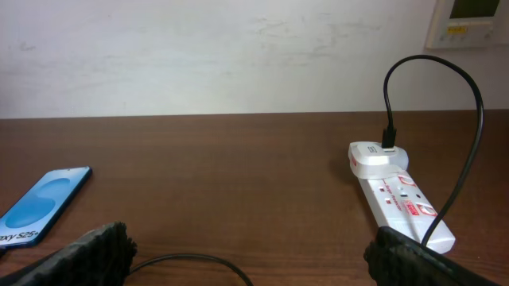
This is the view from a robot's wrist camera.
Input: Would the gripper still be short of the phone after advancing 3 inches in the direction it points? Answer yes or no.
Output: Yes.
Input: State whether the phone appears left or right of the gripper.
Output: left
